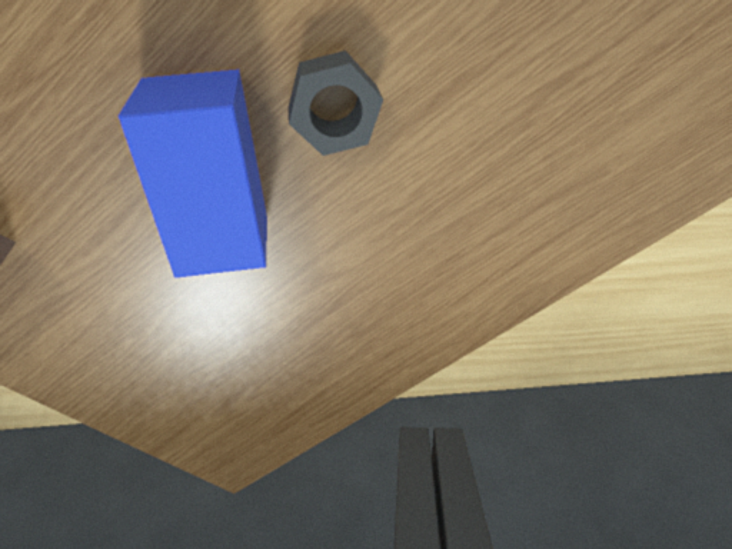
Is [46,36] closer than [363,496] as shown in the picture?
Yes

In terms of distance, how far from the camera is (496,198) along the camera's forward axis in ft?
0.998

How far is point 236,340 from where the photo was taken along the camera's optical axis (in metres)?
0.345

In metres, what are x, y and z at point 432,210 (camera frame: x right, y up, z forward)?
(0.038, 0.037, 0.304)

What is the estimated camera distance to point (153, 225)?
285 mm

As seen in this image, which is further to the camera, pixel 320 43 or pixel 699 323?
pixel 699 323

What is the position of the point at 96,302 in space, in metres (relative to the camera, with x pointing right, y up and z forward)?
(-0.159, -0.016, 0.311)

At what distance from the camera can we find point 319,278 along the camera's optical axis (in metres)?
0.323

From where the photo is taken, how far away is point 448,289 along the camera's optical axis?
1.124 feet

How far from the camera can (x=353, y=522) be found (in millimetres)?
610

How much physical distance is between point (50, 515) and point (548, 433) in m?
0.619

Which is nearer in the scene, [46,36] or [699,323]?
[46,36]

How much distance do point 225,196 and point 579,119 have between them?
7.41 inches

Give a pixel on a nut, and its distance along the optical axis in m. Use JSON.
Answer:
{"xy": [346, 126], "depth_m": 0.254}

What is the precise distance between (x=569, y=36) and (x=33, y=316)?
1.081ft

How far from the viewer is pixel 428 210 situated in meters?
0.303

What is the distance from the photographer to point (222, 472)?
1.417 feet

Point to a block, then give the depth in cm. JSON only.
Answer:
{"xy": [199, 170], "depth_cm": 22.0}

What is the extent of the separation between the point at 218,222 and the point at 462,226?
14.5cm
